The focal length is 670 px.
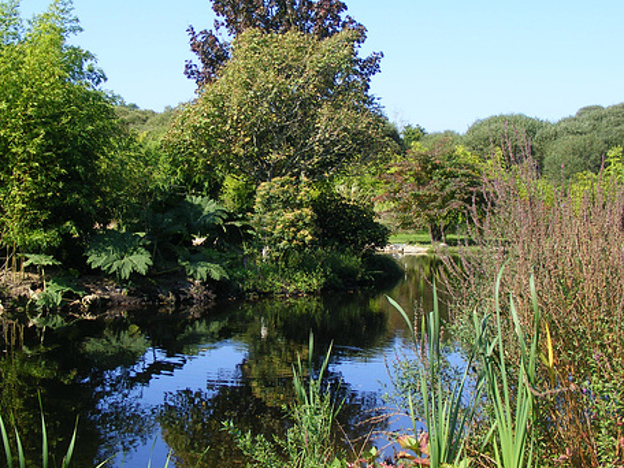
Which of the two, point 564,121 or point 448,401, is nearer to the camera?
point 448,401

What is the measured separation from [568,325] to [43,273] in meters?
9.87

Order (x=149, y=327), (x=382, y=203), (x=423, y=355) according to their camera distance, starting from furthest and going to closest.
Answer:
(x=382, y=203) → (x=149, y=327) → (x=423, y=355)

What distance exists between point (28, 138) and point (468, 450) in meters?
9.09

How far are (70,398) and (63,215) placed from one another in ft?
20.3

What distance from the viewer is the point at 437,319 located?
9.46ft

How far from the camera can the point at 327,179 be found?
1634 cm

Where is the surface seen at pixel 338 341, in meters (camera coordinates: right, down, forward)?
(0.36, 1.45, 9.14)

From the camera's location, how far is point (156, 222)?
42.7 ft

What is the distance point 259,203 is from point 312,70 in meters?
3.29

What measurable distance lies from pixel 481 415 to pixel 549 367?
0.92m

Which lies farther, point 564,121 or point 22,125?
point 564,121

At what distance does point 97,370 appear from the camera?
729 centimetres

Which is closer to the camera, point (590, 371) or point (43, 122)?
point (590, 371)

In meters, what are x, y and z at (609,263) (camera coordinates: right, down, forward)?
(1.34, 0.13, 3.10)

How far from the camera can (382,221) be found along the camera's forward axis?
1106 inches

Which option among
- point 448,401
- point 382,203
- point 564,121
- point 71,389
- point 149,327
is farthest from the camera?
point 564,121

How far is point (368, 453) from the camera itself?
148 inches

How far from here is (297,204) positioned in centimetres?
1411

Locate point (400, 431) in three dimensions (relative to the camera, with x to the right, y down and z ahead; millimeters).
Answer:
(531, 1197, 4128)

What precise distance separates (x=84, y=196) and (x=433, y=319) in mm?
9706

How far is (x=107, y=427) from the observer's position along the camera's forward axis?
5421 millimetres

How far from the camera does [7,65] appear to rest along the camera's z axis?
10.2 metres
